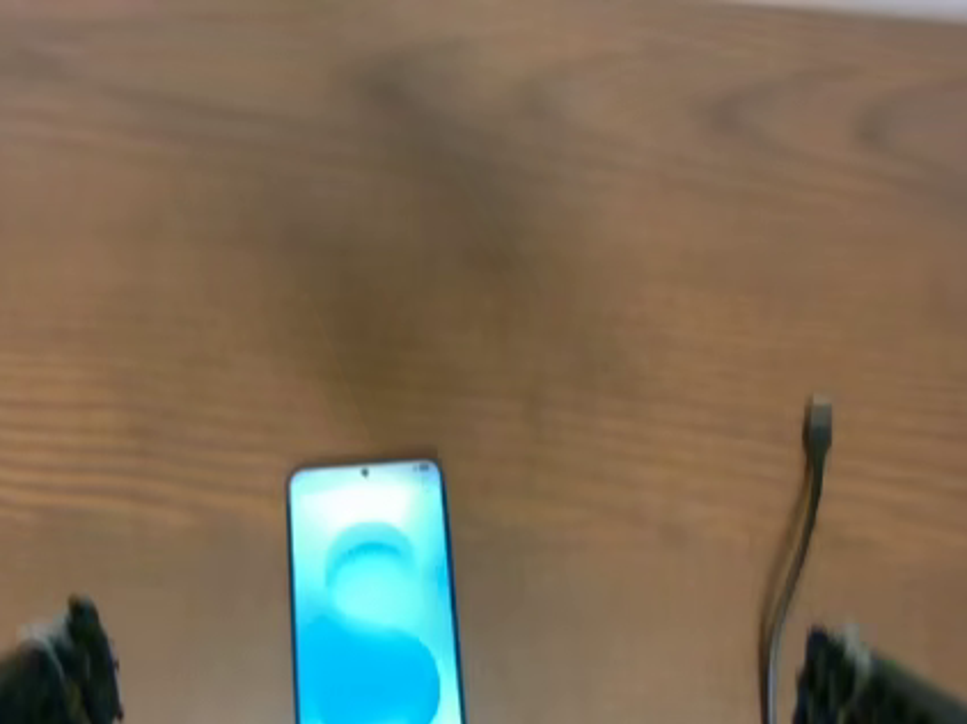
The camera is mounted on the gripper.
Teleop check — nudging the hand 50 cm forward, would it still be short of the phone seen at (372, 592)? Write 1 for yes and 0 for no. 0
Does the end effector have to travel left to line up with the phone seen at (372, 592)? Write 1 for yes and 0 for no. 1
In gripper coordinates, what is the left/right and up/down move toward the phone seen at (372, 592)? 4.1 cm to the left / 14.9 cm down
